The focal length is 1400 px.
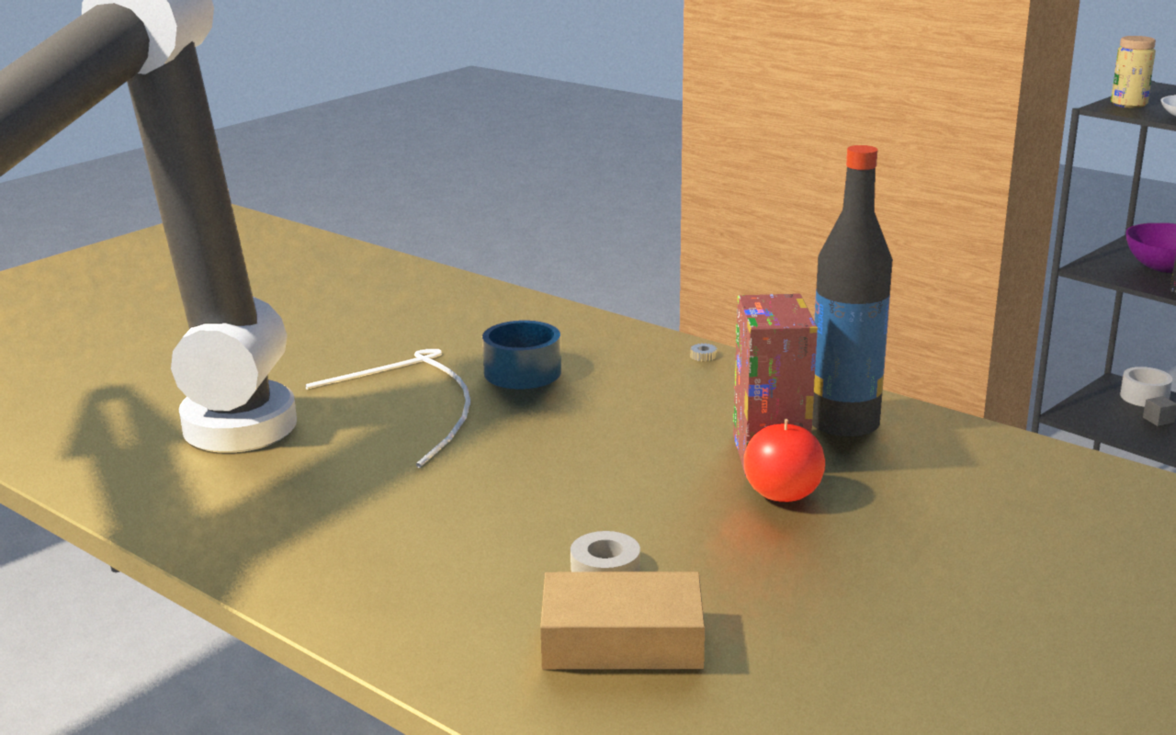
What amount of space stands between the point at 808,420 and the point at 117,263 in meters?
1.116

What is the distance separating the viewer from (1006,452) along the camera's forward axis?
56.95 inches

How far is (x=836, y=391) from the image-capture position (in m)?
1.468

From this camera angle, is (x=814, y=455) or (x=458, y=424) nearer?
(x=814, y=455)

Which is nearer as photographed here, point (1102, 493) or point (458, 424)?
point (1102, 493)

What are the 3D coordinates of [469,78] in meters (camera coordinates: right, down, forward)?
(-0.618, -1.501, 7.292)

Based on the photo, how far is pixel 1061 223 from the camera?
8.746ft

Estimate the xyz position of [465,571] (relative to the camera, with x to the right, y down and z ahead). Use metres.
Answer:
(-0.110, 0.182, 1.254)

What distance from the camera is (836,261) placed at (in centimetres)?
141.8

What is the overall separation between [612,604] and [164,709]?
5.466 feet

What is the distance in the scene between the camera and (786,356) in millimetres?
1356

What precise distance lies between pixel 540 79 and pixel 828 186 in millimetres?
4176

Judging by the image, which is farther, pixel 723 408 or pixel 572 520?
pixel 723 408

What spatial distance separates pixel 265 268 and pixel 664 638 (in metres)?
1.084

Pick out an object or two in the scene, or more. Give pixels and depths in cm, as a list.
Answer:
- box (773, 365): 136.0 cm
- gear (703, 352): 166.9 cm

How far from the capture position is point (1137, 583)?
1219 millimetres

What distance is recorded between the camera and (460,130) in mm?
6305

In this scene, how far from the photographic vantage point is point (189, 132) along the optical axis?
1363mm
